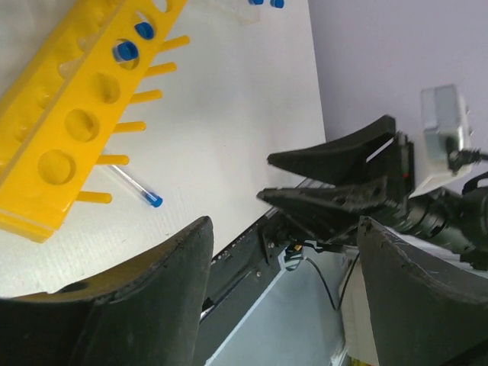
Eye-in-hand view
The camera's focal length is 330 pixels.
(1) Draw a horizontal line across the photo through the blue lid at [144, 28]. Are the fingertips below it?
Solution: Yes.
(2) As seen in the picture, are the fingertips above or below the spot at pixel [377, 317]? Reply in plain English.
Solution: The fingertips appear above the spot at pixel [377, 317] in the picture.
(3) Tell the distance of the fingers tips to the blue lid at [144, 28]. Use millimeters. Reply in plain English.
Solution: The fingertips are 205 millimeters from the blue lid at [144, 28].
